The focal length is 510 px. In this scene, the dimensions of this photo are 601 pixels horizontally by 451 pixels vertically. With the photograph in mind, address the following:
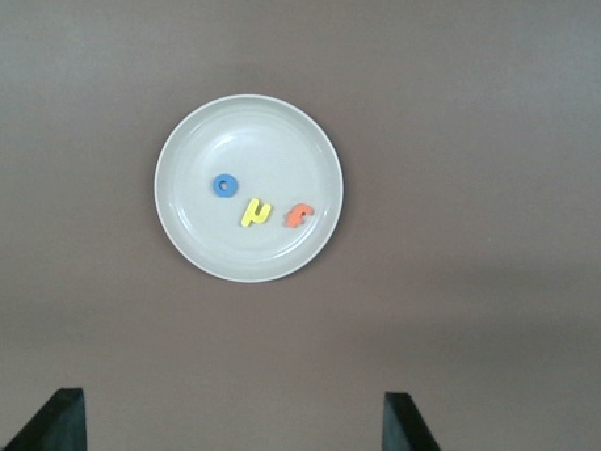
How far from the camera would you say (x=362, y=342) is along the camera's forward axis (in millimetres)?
588

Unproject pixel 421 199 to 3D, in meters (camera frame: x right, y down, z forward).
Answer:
(0.131, -0.028, 0.560)

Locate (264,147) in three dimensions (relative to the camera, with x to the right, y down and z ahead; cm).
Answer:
(-3.9, -8.4, 54.3)

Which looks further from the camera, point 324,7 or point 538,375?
point 538,375

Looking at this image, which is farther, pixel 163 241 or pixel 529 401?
pixel 529 401

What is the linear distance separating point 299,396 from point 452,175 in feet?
1.007

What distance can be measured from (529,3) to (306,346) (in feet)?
1.433

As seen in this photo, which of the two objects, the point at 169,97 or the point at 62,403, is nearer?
the point at 62,403

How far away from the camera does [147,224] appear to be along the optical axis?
1.841 ft

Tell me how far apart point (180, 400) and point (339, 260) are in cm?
25.4

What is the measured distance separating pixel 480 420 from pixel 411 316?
15.4 centimetres

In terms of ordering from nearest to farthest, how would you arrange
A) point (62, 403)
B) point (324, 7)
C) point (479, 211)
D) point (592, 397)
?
1. point (62, 403)
2. point (324, 7)
3. point (479, 211)
4. point (592, 397)

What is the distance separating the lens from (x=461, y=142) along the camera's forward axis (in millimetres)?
550

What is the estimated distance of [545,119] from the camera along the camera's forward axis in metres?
0.547

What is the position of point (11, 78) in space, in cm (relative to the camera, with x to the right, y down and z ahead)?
(-31.5, -16.1, 53.0)

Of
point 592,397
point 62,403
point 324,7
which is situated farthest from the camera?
point 592,397

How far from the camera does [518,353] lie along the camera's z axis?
1.943 ft

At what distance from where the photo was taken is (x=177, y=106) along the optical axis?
21.19 inches

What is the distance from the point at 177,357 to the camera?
1.934 ft

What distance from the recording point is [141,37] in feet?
1.721

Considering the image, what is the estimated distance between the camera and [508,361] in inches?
23.38

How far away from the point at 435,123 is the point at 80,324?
46.0 cm

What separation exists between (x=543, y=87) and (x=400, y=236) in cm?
21.5
